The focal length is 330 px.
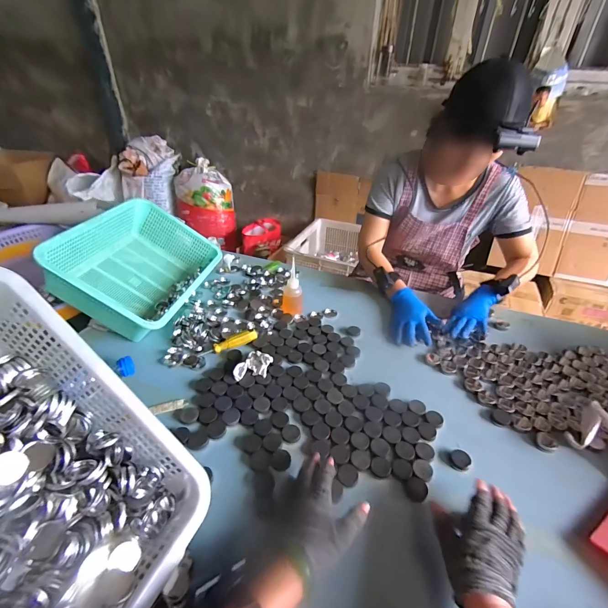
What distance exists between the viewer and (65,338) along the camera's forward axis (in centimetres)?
41.9

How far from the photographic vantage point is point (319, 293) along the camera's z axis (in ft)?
3.164

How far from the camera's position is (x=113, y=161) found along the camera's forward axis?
7.070ft

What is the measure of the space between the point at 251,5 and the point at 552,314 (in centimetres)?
216.0

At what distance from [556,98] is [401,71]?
2.383 ft

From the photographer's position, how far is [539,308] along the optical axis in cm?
147.0

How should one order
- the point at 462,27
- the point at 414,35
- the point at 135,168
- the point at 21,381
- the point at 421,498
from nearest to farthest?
the point at 21,381 → the point at 421,498 → the point at 462,27 → the point at 414,35 → the point at 135,168

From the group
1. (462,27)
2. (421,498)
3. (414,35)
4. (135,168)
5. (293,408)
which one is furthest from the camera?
(135,168)

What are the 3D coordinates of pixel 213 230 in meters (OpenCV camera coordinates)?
(-0.615, -0.501, 2.248)

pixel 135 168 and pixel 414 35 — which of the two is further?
pixel 135 168

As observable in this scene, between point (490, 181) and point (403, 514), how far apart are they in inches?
33.49

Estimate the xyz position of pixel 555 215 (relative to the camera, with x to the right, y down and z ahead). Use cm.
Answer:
(127.1, -44.8, 167.1)

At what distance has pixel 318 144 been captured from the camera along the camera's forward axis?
2008 millimetres

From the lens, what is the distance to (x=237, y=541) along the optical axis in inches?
18.27

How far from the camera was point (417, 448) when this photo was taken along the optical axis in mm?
573

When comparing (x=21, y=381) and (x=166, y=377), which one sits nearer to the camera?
(x=21, y=381)

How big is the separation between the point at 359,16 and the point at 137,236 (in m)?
1.528

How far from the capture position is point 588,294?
1644 millimetres

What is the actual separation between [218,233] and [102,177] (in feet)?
2.517

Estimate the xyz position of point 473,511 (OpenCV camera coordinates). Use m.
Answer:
(0.227, 0.279, 0.443)

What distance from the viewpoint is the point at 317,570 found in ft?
1.335

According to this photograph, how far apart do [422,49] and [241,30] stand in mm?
959

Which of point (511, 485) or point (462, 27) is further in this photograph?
point (462, 27)
